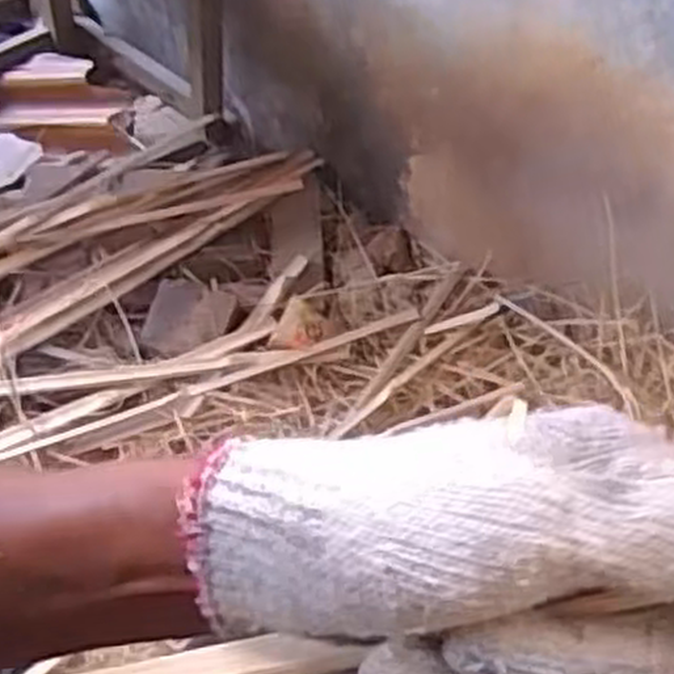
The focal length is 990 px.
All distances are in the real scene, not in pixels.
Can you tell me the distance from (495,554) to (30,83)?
159.3 centimetres

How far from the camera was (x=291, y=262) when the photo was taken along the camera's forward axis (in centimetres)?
128.7

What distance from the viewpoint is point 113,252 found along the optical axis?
1.275 metres

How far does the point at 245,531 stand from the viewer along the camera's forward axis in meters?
0.249

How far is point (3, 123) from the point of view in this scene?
5.239ft

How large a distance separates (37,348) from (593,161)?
2.175 ft

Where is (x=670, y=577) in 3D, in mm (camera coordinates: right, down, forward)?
(71, 51, 214)

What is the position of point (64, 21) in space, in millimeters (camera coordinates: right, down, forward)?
(-471, -545, 1672)

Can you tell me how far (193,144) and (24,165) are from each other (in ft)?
0.953

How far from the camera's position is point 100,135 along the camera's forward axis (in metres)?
1.574

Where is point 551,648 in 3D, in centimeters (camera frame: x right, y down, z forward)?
(4.7, 6.9, 22.2)

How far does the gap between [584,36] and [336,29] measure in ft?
1.300

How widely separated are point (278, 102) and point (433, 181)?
0.297 metres

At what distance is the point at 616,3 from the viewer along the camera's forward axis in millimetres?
904

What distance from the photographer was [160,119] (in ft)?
5.179

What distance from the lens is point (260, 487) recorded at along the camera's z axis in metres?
0.250

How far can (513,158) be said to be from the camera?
3.744 feet
